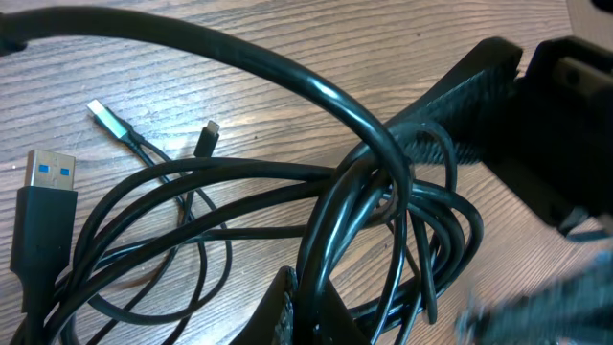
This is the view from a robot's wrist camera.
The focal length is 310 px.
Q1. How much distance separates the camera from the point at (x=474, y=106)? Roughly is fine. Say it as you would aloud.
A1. one hundred forty-two millimetres

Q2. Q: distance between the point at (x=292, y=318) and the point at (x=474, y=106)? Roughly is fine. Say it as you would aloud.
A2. one hundred twenty-five millimetres

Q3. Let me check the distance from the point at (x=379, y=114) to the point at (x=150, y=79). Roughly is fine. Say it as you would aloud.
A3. two hundred thirty-nine millimetres

